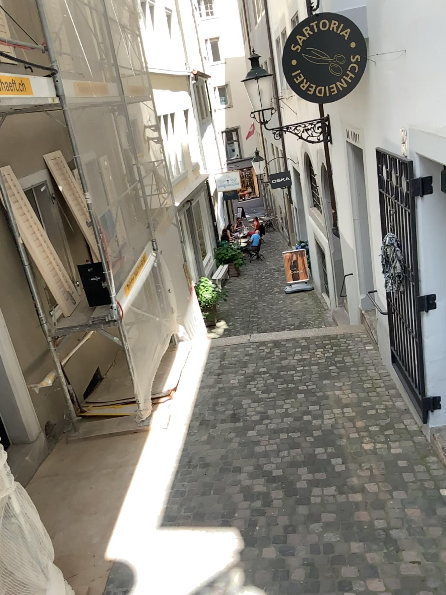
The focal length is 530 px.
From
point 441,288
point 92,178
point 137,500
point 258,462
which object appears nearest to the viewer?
point 441,288

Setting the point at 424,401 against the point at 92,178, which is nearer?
the point at 424,401

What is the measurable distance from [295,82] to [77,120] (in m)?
1.98

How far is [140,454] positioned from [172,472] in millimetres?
506

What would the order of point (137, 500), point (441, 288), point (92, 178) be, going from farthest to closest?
point (92, 178) > point (137, 500) > point (441, 288)

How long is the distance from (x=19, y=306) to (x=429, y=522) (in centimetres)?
378

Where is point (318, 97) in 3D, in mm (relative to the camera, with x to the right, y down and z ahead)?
(695, -1454, 3879)

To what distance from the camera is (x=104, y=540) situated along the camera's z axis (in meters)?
3.69

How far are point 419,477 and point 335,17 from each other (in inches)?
131

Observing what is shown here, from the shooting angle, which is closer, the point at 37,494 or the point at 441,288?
the point at 441,288

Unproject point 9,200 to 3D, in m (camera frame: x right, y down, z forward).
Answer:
(-1.90, -0.86, 4.79)

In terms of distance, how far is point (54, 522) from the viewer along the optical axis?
4010mm

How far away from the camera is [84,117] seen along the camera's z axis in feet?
15.9

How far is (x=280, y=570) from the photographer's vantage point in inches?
124

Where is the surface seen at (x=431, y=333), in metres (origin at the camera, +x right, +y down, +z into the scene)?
(1.56, 0.27, 3.98)

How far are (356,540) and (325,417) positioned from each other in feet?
5.59

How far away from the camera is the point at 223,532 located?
359 centimetres

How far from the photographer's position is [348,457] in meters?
4.26

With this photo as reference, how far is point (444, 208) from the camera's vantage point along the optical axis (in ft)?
11.8

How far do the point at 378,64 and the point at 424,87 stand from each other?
3.51ft

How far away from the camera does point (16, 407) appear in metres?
4.89

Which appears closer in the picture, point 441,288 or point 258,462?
point 441,288

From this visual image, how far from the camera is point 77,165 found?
4692 millimetres
